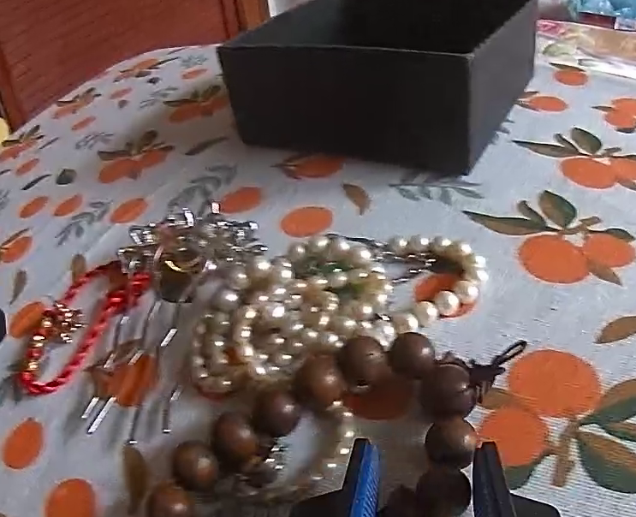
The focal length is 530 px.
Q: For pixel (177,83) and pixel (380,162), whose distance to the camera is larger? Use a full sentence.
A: From the camera's viewpoint, the farther of pixel (177,83) and pixel (380,162) is pixel (177,83).
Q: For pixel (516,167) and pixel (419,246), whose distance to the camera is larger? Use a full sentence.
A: From the camera's viewpoint, the farther of pixel (516,167) and pixel (419,246) is pixel (516,167).
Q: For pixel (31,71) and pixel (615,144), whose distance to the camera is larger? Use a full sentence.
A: From the camera's viewpoint, the farther of pixel (31,71) and pixel (615,144) is pixel (31,71).
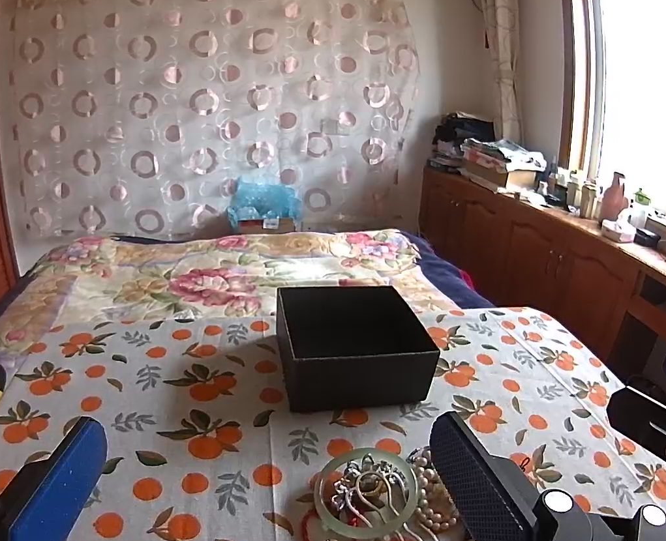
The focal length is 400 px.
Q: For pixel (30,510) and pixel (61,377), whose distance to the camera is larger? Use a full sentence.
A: From the camera's viewpoint, the farther of pixel (30,510) and pixel (61,377) is pixel (61,377).
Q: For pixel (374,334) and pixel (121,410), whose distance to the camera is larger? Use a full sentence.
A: From the camera's viewpoint, the farther of pixel (374,334) and pixel (121,410) is pixel (374,334).
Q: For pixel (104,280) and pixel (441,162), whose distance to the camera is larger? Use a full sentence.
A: From the camera's viewpoint, the farther of pixel (104,280) and pixel (441,162) is pixel (441,162).
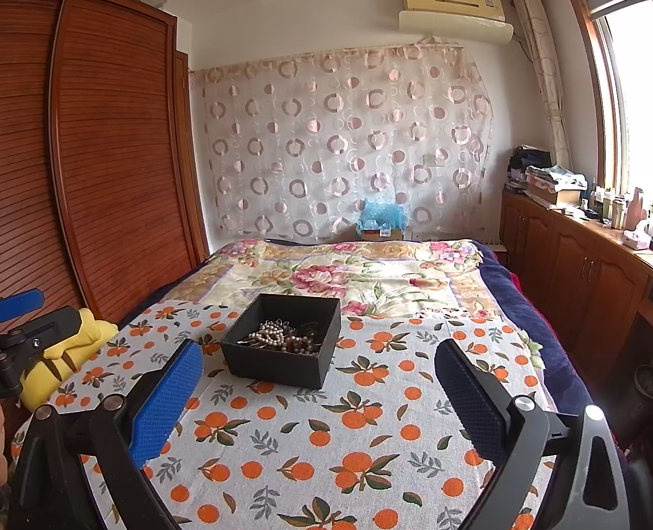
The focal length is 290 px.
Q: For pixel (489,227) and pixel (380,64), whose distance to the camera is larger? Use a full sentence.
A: From the camera's viewpoint, the farther of pixel (489,227) and pixel (380,64) is pixel (489,227).
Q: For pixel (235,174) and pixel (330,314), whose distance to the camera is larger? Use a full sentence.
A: From the camera's viewpoint, the farther of pixel (235,174) and pixel (330,314) is pixel (235,174).
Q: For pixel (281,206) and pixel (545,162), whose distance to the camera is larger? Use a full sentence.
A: From the camera's viewpoint, the farther of pixel (281,206) and pixel (545,162) is pixel (281,206).
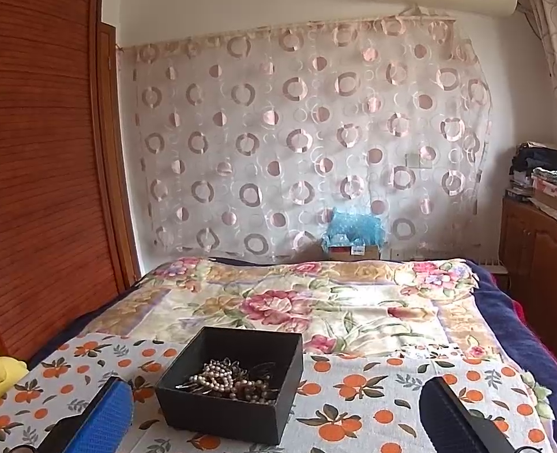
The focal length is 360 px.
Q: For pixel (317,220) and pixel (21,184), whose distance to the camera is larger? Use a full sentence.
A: From the camera's viewpoint, the farther of pixel (317,220) and pixel (21,184) is pixel (317,220).
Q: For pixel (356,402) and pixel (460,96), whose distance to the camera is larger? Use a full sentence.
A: From the camera's viewpoint, the farther of pixel (356,402) and pixel (460,96) is pixel (460,96).
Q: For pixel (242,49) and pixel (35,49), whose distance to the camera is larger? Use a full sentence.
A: From the camera's viewpoint, the farther of pixel (242,49) and pixel (35,49) is pixel (242,49).
